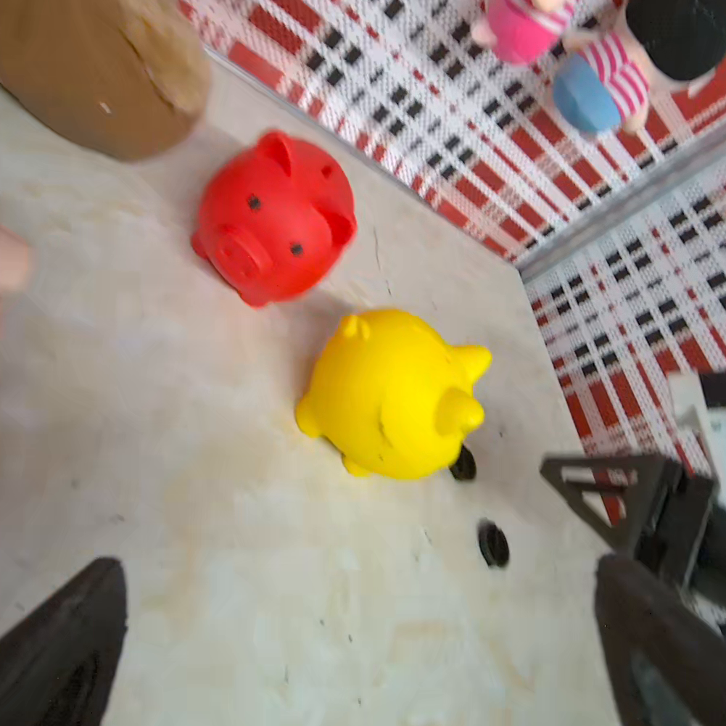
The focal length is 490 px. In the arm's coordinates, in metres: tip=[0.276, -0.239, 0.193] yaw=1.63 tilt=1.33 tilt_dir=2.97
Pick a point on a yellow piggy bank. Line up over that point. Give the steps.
Yellow piggy bank: pixel (390, 402)
Where the gripper would land: (44, 697)
Gap right in the image ≈ 0.121 m
Gap up in the image ≈ 0.140 m
Image right, in the arm's axes = (cos(yaw), sin(yaw)) = (cos(1.63), sin(1.63)) = (-0.059, 0.998)
Image up, in the arm's axes = (-sin(yaw), cos(yaw)) = (-0.998, -0.059)
Move = gap right × image right + gap up × image up = 0.121 × (-0.059, 0.998) + 0.140 × (-0.998, -0.059) = (-0.147, 0.112) m
New position = tip + move = (0.276, -0.239) + (-0.147, 0.112) = (0.129, -0.127) m
Distance to move = √((-0.147)² + 0.112²) = 0.185 m
Already lined up (within 0.02 m)? 0.185 ≥ 0.02, so no
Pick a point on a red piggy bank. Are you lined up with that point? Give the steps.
Red piggy bank: pixel (274, 230)
Where the gripper would land: (44, 697)
Gap right in the image ≈ 0.021 m
Gap up in the image ≈ 0.212 m
Image right, in the arm's axes = (cos(yaw), sin(yaw)) = (cos(1.63), sin(1.63)) = (-0.059, 0.998)
Image up, in the arm's axes = (-sin(yaw), cos(yaw)) = (-0.998, -0.059)
Move = gap right × image right + gap up × image up = 0.021 × (-0.059, 0.998) + 0.212 × (-0.998, -0.059) = (-0.213, 0.008) m
New position = tip + move = (0.276, -0.239) + (-0.213, 0.008) = (0.063, -0.231) m
Distance to move = √((-0.213)² + 0.008²) = 0.213 m
Lined up (within 0.02 m)? 0.213 ≥ 0.02, so no
